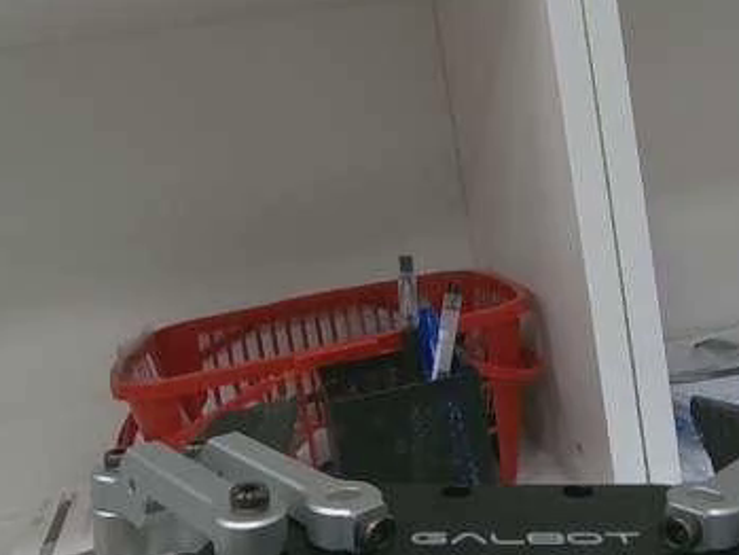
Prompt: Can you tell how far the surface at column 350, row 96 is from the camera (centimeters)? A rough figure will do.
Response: Around 62 cm.

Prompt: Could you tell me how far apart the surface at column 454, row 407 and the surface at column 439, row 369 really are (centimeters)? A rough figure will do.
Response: Around 4 cm.

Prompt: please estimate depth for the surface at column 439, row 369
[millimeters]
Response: Around 428 mm.

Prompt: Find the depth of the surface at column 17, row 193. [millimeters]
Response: Around 600 mm.

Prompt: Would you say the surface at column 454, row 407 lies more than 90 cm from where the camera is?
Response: No.

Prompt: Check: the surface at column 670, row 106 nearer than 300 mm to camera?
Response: No.

